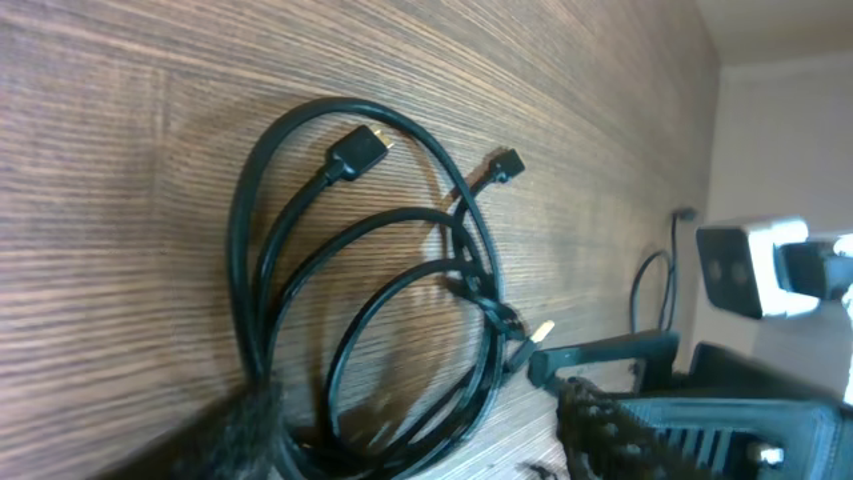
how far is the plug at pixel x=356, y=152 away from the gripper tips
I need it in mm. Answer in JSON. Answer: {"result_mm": 102}
